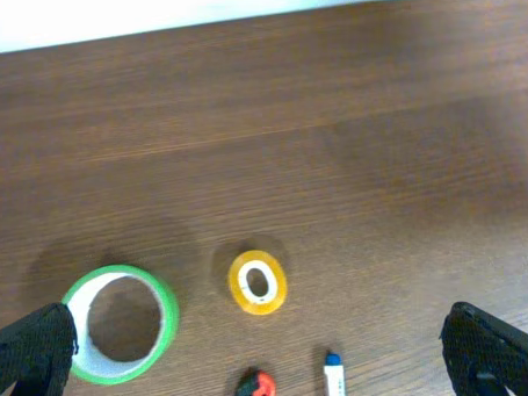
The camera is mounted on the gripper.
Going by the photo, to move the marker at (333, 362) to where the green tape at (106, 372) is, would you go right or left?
left
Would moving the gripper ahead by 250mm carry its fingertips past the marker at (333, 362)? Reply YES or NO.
YES
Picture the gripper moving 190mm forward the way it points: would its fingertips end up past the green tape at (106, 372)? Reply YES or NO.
YES
